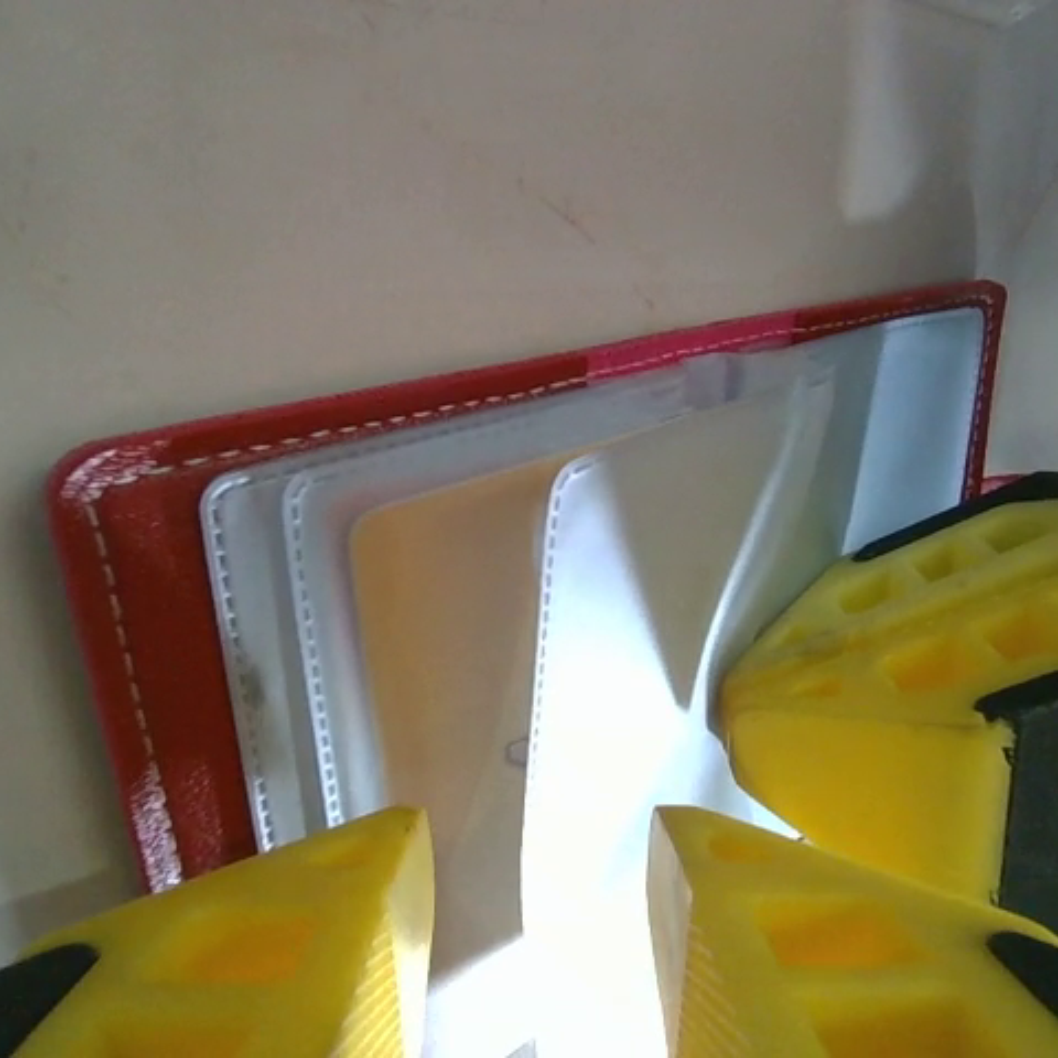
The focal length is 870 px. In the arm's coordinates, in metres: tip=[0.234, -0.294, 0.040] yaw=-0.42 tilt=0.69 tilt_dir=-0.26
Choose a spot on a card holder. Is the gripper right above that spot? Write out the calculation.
Card holder: pixel (128, 574)
Spot straight below the gripper: (441, 768)
Gap right in the picture ≈ -0.032 m
Gap up in the picture ≈ 0.034 m
Picture right, in the arm's axes = (cos(yaw), sin(yaw)) = (cos(-0.42), sin(-0.42)) = (0.913, -0.408)
Picture up, in the arm's axes = (-sin(yaw), cos(yaw)) = (0.408, 0.913)
Move = gap right × picture right + gap up × picture up = -0.032 × (0.913, -0.408) + 0.034 × (0.408, 0.913) = (-0.015, 0.044) m
New position = tip + move = (0.234, -0.294) + (-0.015, 0.044) = (0.219, -0.250) m
Length of the move = √((-0.015)² + 0.044²) = 0.046 m
Lined up (within 0.02 m)? 0.046 ≥ 0.02, so no
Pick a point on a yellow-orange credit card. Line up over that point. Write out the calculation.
Yellow-orange credit card: pixel (448, 640)
Spot straight below the gripper: (441, 768)
Gap right in the picture ≈ 0.002 m
Gap up in the picture ≈ 0.017 m
Picture right, in the arm's axes = (cos(yaw), sin(yaw)) = (cos(-0.42), sin(-0.42)) = (0.913, -0.408)
Picture up, in the arm's axes = (-sin(yaw), cos(yaw)) = (0.408, 0.913)
Move = gap right × picture right + gap up × picture up = 0.002 × (0.913, -0.408) + 0.017 × (0.408, 0.913) = (0.009, 0.015) m
New position = tip + move = (0.234, -0.294) + (0.009, 0.015) = (0.243, -0.279) m
Length of the move = √(0.009² + 0.015²) = 0.017 m
Already lined up (within 0.02 m)? 0.017 < 0.02, so yes
